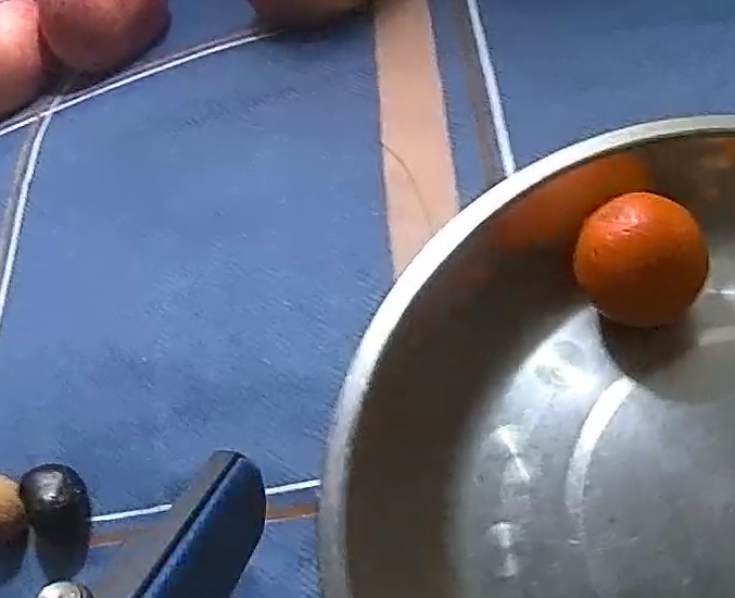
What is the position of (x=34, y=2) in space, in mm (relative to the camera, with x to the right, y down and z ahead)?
(-217, -172, 346)

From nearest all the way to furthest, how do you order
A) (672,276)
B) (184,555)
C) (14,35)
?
1. (184,555)
2. (672,276)
3. (14,35)

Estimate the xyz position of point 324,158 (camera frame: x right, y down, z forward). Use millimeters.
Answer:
(-18, -55, 260)

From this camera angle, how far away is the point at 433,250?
0.616ft

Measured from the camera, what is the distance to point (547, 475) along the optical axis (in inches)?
7.10

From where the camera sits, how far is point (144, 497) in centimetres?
21.2

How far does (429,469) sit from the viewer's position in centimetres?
18.1

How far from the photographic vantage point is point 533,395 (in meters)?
0.19

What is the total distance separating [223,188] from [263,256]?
42 millimetres

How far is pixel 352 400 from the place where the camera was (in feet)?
0.57

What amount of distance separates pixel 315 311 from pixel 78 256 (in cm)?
12.4

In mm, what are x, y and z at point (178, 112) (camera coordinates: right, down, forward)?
(-93, -86, 302)

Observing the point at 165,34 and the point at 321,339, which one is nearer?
the point at 321,339

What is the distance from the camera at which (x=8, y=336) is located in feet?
0.88

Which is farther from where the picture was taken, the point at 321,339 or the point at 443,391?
the point at 321,339

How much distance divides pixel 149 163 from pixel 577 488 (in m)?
0.23

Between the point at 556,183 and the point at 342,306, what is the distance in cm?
8.2

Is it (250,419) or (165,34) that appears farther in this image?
(165,34)

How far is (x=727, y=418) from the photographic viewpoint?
171 mm

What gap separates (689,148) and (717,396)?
7.8 centimetres

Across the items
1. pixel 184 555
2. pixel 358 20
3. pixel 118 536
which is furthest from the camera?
pixel 358 20

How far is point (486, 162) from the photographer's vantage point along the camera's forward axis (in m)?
0.24

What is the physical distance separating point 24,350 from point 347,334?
15.0 cm
